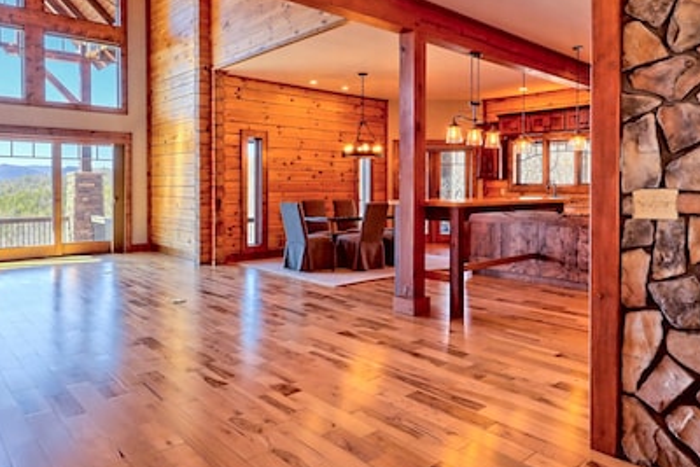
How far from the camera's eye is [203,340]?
13.2ft

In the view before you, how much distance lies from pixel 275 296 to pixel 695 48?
14.7 ft

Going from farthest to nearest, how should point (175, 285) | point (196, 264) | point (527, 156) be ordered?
point (527, 156) > point (196, 264) > point (175, 285)

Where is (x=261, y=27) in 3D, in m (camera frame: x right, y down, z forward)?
(-1.14, -2.71, 6.57)

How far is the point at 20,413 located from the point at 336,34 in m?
4.62

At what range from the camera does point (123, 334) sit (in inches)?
165

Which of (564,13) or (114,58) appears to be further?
(114,58)

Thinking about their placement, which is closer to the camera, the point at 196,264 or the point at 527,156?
the point at 196,264

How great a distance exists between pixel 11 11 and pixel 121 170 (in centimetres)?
295

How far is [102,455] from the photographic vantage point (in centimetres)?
233

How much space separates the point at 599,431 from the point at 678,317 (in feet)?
2.06

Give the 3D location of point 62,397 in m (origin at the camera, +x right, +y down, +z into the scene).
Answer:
(-1.57, 0.89, 2.97)

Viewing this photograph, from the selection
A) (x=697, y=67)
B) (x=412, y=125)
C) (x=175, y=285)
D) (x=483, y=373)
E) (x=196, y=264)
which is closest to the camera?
(x=697, y=67)

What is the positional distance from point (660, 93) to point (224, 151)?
280 inches

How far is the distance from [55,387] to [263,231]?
5949 millimetres

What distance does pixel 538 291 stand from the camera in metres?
5.56

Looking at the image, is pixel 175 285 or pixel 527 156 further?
pixel 527 156

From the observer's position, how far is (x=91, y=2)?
8.95 metres

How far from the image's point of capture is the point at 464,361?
3.43 metres

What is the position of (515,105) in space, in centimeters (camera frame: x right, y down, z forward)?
(327, -253, 977)

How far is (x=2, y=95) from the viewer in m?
8.21

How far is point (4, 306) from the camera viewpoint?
5.18 meters

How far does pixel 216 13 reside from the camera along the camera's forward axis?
7.72 meters
